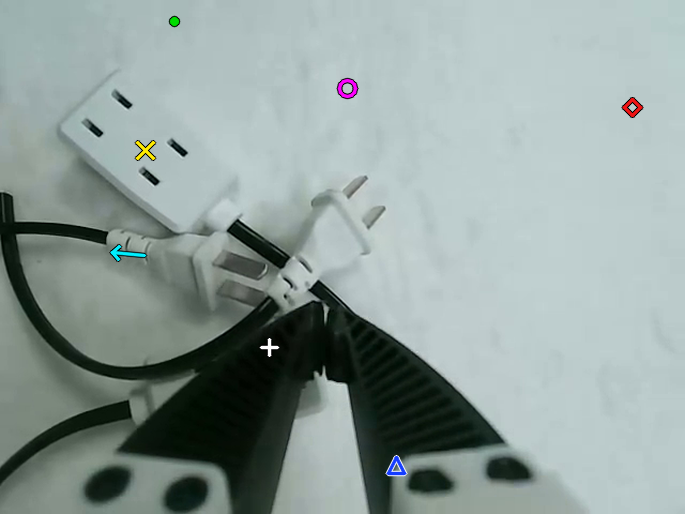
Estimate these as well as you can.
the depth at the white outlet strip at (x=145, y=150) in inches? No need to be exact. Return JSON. {"value_in": 6}
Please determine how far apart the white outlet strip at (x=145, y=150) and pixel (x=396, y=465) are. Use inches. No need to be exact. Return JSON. {"value_in": 4}
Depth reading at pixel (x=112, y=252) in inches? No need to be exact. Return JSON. {"value_in": 6}
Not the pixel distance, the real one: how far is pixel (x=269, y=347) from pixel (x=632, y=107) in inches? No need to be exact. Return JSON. {"value_in": 6}
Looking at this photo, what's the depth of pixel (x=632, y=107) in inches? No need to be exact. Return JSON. {"value_in": 7}
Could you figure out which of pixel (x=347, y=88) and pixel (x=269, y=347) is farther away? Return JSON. {"value": "pixel (x=347, y=88)"}
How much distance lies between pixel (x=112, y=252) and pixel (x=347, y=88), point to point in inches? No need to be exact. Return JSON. {"value_in": 4}
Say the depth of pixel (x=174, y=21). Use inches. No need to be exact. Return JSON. {"value_in": 7}
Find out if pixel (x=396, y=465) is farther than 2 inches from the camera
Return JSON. {"value": true}
